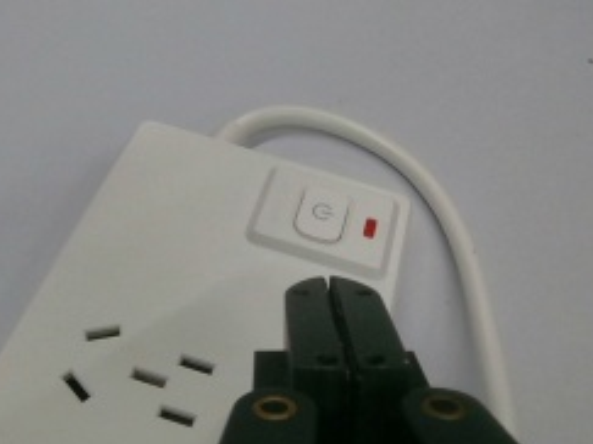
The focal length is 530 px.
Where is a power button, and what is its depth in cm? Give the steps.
Location: (320, 215)
Endpoints: (301, 207), (345, 222)
Apparent size = sqrt((345 - 301)**2 + (222 - 207)**2) = 46 px
Actual size ~ 1.3 cm
Distance = focal length * actual size / apparent size = 530 * 1.3 / 46 = 15.0 cm
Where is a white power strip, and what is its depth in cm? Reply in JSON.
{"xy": [218, 223], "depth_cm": 14.3}
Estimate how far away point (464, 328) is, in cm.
16.5
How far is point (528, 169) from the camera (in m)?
0.202
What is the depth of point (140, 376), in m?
0.121
